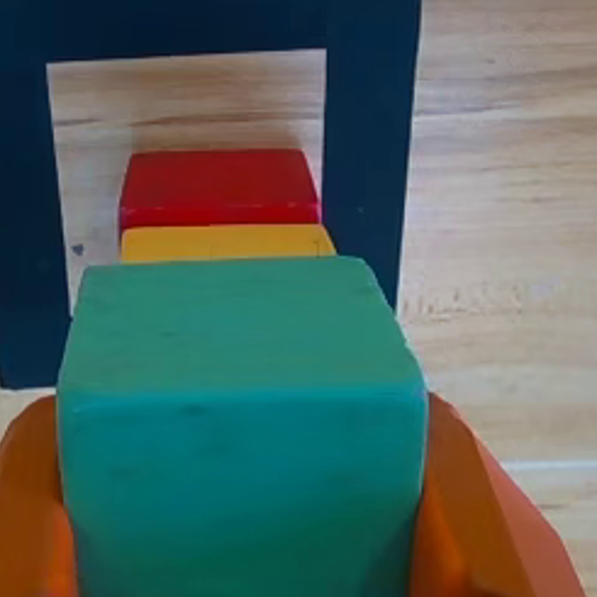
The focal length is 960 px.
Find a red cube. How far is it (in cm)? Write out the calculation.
Position in the image: (254, 186)
Edges: (124, 191), (313, 184)
Span in the image = sqrt((313 - 124)**2 + (191 - 184)**2) = 189 px
Actual span ~ 3.9 cm
Distance from the camera = focal length * actual span / span in the image = 960 * 3.9 / 189 = 19.8 cm
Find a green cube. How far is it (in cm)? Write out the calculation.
Position in the image: (244, 405)
Edges: (62, 468), (423, 456)
Span in the image = sqrt((423 - 62)**2 + (468 - 456)**2) = 361 px
Actual span ~ 3.9 cm
Distance from the camera = focal length * actual span / span in the image = 960 * 3.9 / 361 = 10.4 cm
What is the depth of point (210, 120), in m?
0.22
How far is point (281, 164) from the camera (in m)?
0.21
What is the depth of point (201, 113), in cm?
21.8
